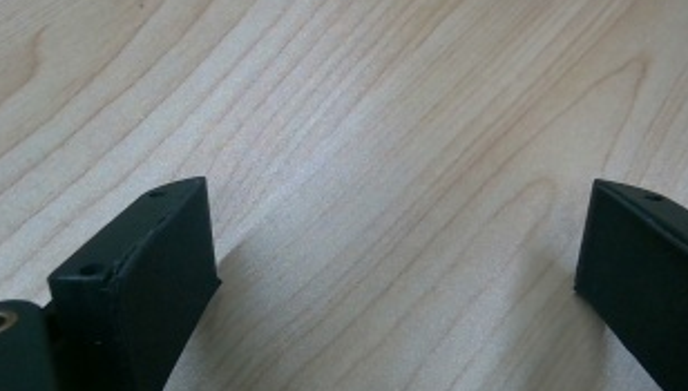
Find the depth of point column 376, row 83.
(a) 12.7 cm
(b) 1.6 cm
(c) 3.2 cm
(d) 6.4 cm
a
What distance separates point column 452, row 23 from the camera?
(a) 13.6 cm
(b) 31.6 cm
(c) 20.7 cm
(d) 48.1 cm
a
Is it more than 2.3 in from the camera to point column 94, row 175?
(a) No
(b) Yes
b
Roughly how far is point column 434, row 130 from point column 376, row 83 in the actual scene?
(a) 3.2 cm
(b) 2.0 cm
b
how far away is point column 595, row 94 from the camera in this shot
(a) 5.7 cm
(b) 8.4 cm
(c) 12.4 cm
c
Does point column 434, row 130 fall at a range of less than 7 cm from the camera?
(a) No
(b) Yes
a
